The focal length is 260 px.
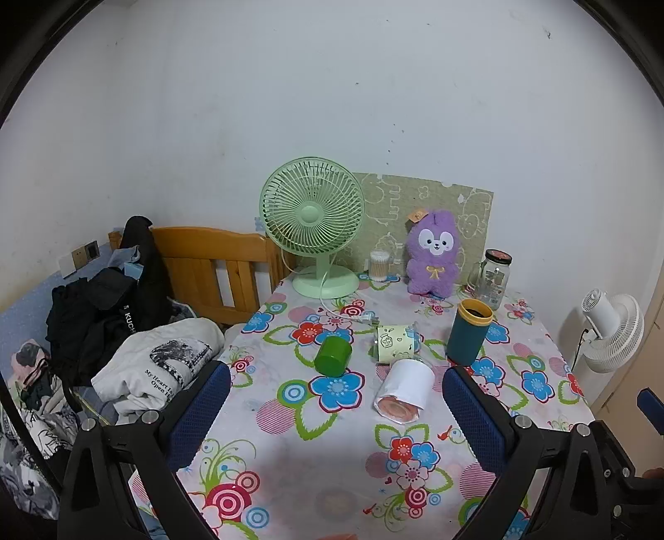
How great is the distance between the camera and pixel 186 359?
0.528 m

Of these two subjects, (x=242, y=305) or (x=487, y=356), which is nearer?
(x=487, y=356)

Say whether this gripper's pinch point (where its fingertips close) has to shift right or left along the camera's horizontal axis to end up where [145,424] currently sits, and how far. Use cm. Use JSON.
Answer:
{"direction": "left", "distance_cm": 6.1}

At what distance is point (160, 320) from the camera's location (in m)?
0.789

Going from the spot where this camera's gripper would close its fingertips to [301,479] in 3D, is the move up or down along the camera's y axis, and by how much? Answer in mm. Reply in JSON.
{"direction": "down", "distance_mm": 189}

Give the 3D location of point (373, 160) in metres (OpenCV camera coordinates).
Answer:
(0.103, -0.342, 0.605)

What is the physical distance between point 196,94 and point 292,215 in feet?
2.060

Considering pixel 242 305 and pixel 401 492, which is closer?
pixel 401 492

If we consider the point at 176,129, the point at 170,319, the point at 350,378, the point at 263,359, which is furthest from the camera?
the point at 170,319

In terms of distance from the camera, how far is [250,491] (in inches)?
8.56

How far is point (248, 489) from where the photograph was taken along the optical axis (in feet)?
0.719

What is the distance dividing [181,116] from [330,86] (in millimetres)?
523

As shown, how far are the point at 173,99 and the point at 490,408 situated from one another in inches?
42.46

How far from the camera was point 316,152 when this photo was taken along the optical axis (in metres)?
0.620

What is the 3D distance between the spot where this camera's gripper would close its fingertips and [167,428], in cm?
8.9

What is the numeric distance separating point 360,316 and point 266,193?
1.078 feet

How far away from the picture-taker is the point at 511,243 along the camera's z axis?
24.20 inches

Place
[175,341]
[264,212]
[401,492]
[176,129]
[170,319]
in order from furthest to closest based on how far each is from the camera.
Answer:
[170,319]
[176,129]
[175,341]
[264,212]
[401,492]

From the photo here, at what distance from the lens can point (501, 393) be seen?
338mm

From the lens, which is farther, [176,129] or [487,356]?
[176,129]

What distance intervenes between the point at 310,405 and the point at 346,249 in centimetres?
49.0

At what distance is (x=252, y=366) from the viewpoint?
1.341ft

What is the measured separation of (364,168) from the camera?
620 millimetres

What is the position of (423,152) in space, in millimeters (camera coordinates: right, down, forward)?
(231, -360, 568)

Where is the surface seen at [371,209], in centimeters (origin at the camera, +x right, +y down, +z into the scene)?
(10.1, -22.1, 67.0)

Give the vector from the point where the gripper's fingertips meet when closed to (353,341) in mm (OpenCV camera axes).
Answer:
(37, 63, 348)

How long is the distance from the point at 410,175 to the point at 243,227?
52.1 centimetres
